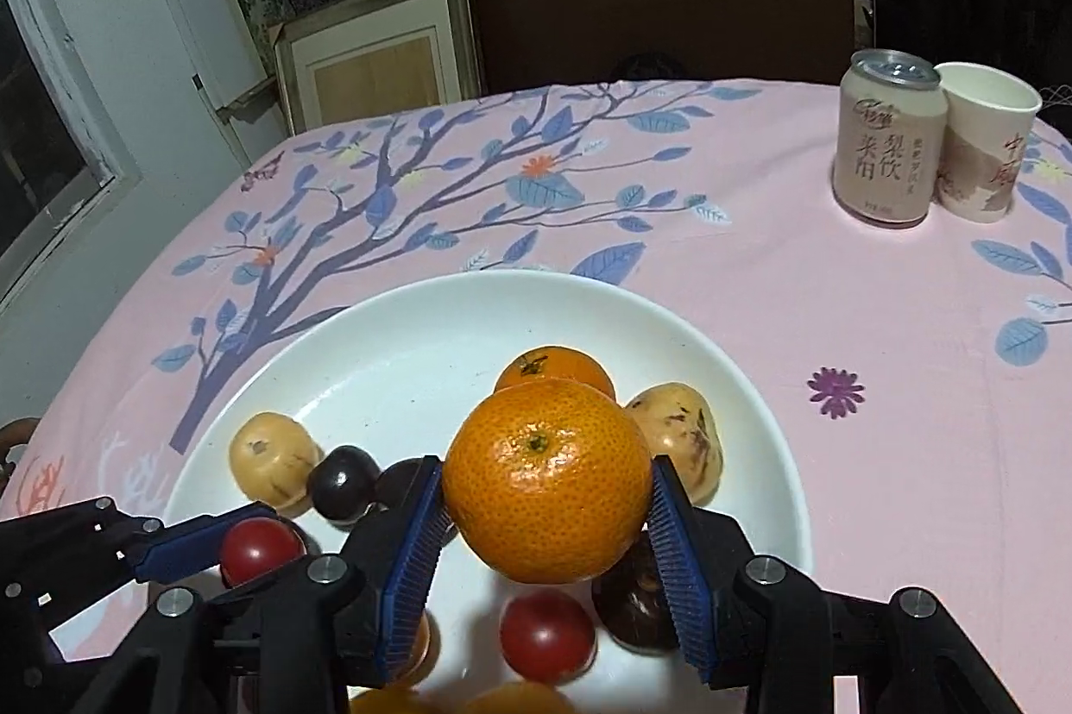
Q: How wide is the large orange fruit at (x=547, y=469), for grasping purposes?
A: 44 millimeters
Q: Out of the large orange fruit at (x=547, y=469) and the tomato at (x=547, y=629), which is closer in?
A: The large orange fruit
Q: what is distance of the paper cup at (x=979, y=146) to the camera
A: 213 millimeters
